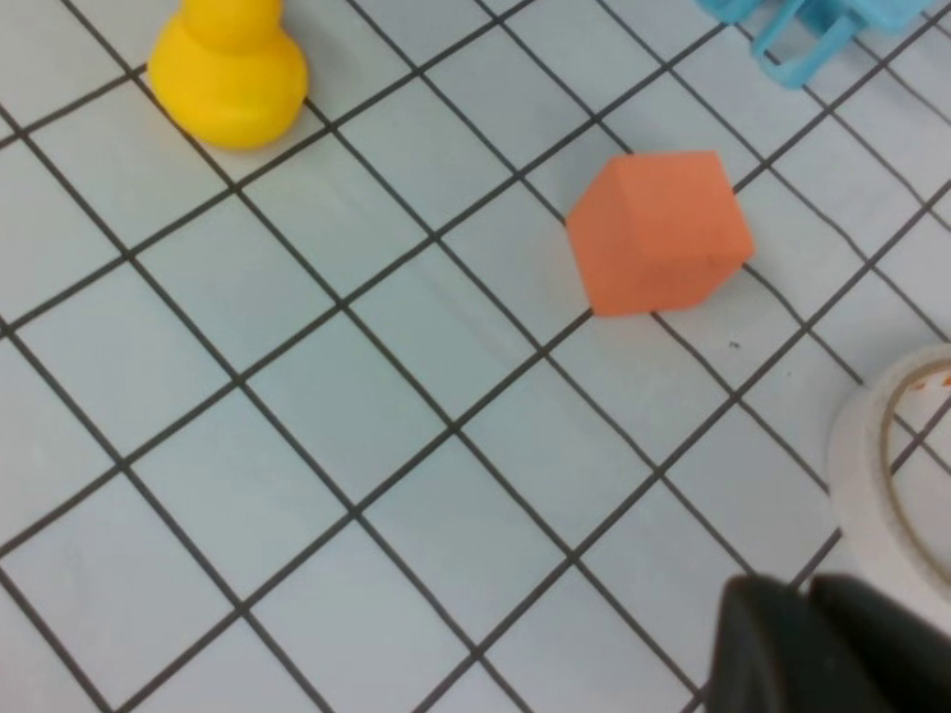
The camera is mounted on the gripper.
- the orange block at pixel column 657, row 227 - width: 4.9cm.
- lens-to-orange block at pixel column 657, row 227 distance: 32.9cm.
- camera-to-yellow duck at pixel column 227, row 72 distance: 33.9cm.
